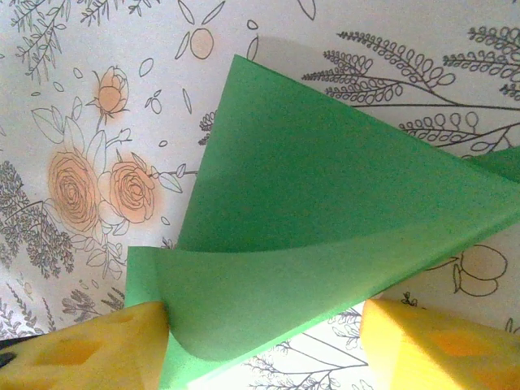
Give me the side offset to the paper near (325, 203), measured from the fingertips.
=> right: 0.016 m
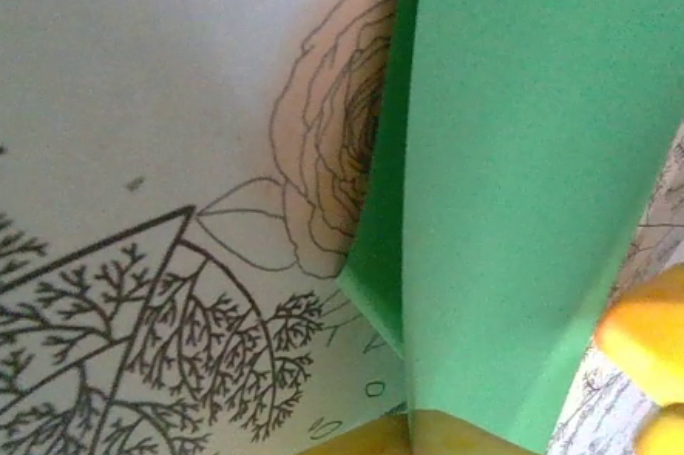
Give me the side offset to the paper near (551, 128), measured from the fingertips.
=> right: 0.023 m
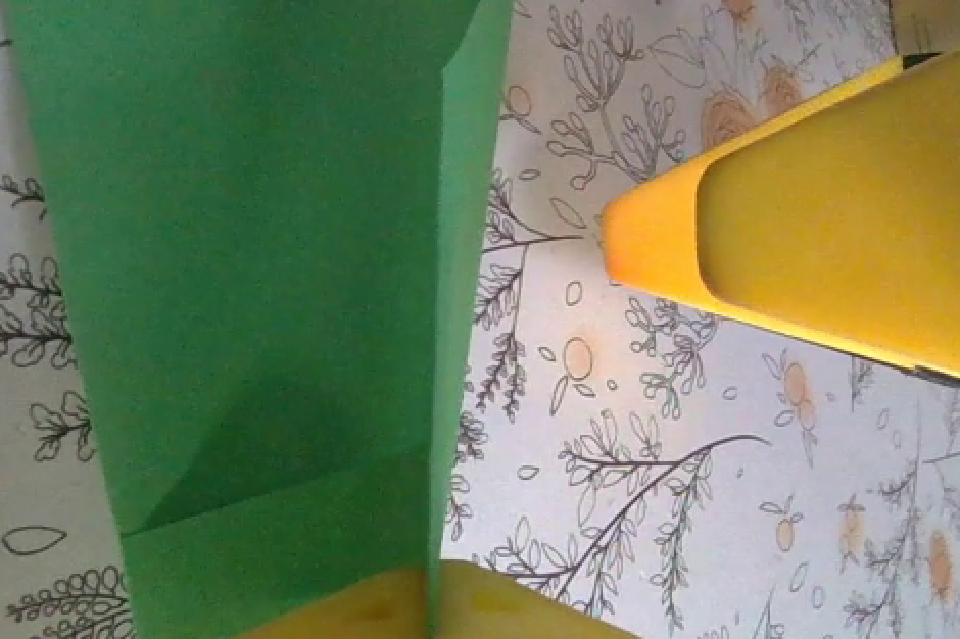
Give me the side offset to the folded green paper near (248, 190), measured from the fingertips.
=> left: 0.027 m
